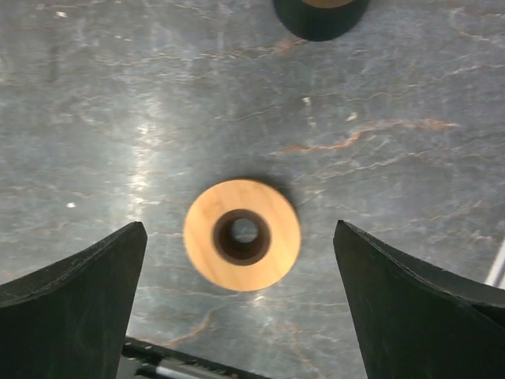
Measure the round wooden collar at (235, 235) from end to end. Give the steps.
Real size ≈ 12.0 cm
Edges: (184, 235), (300, 235)
Size in the image = 300 − 184 = 116 px
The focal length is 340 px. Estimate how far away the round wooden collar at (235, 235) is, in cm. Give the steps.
Depth = focal length × real size ÷ size in the image = 340 × 12.0 ÷ 116 = 35.2 cm
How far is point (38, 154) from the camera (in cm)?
38.4
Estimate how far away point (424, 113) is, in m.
0.329
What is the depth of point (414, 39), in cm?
31.6
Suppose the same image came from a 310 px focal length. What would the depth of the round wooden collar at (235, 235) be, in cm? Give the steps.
Depth = focal length × real size ÷ size in the image = 310 × 12.0 ÷ 116 = 32.1 cm
